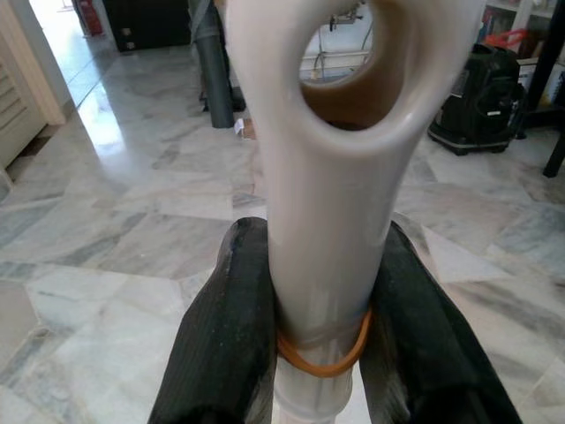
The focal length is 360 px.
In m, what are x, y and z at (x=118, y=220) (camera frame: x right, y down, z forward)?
(-0.607, 0.037, 1.310)

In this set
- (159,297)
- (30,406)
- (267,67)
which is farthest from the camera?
(159,297)

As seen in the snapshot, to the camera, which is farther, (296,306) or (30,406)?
(30,406)

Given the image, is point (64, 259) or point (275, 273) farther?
point (64, 259)

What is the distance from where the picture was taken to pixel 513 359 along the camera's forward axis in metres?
0.838

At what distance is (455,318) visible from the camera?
0.206ft

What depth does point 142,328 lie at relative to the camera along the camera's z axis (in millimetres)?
949

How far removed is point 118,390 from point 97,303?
0.286 m

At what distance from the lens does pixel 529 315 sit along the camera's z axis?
2.997 ft

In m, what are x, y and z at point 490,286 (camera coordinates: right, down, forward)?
(0.565, 0.210, 0.984)

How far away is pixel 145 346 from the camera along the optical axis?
908 millimetres

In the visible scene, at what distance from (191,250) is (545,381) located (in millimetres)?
991

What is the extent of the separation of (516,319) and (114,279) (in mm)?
1121

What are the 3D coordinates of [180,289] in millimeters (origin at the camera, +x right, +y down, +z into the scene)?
(-303, 229, 1042)

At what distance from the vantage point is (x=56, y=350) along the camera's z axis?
91.4 cm

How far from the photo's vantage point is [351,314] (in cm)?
6.7

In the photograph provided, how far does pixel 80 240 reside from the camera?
123.5 centimetres

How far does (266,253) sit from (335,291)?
1.7cm

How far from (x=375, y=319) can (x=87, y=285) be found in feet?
3.909

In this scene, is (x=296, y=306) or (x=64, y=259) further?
(x=64, y=259)

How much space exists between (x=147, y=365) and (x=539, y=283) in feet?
3.457

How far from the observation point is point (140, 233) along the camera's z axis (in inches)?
49.06

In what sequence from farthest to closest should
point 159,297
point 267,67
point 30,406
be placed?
point 159,297 → point 30,406 → point 267,67
